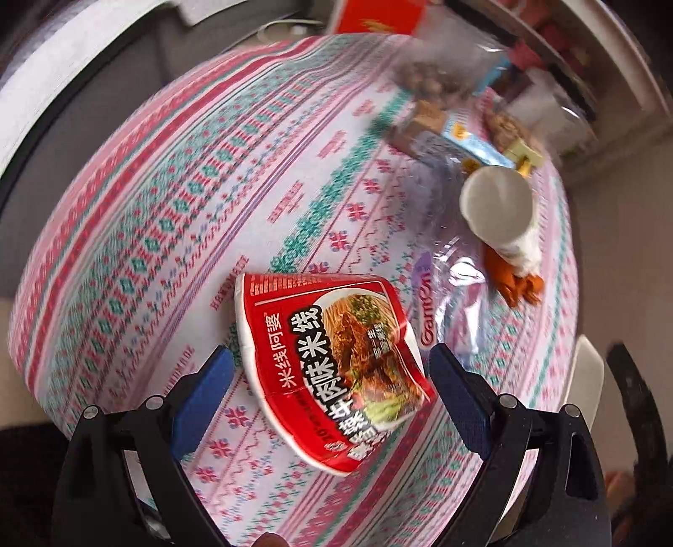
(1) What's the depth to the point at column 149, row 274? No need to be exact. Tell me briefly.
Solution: Looks like 148 mm.
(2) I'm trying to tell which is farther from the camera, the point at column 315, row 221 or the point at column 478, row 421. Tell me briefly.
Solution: Looks like the point at column 315, row 221.
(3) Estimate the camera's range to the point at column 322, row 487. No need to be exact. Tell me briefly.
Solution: Roughly 145 mm from the viewpoint.
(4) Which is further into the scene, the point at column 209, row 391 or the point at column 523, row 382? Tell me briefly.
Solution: That would be the point at column 523, row 382.
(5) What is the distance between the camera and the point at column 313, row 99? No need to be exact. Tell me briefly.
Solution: It's roughly 214 mm from the lens.
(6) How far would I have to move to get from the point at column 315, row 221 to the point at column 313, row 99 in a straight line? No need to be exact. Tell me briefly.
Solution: Estimated: 142 mm.
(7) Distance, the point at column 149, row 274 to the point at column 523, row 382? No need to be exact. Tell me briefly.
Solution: 359 mm
